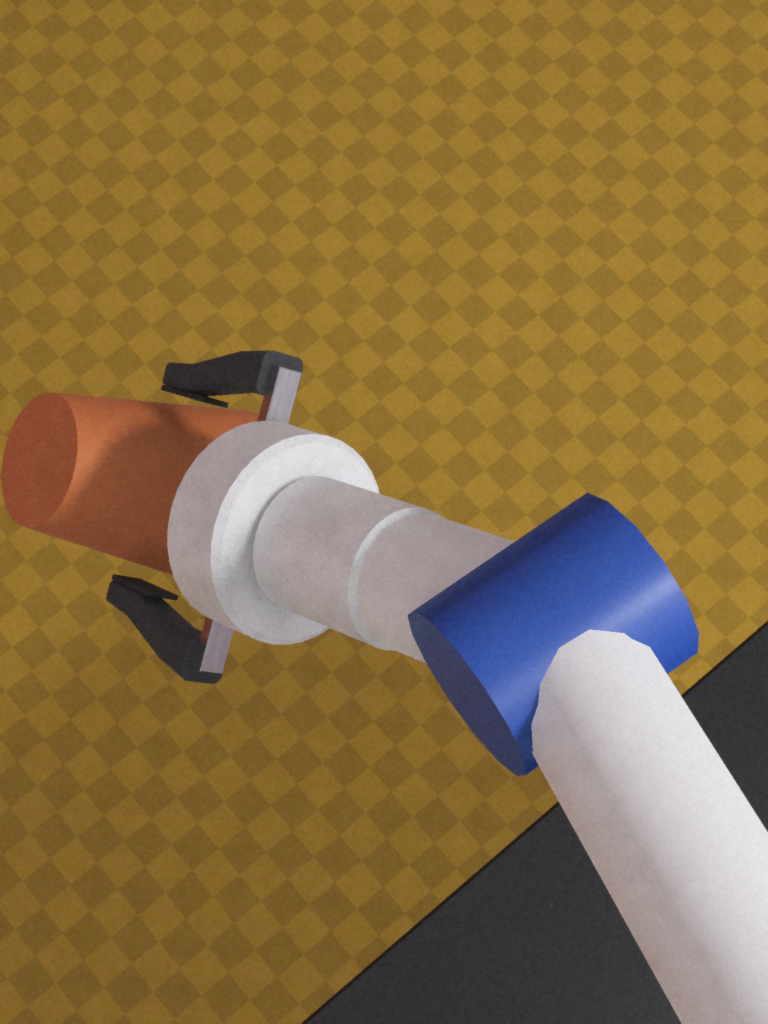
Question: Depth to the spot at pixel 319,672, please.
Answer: About 1.95 m.

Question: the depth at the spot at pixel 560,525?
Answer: About 0.57 m.

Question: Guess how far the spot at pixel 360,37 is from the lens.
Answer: About 2.24 m.

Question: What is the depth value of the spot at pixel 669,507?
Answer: About 2.01 m.

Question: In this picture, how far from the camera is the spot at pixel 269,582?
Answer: About 0.66 m.

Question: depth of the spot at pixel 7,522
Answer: About 2.01 m.

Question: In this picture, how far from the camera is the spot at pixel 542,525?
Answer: About 0.58 m.

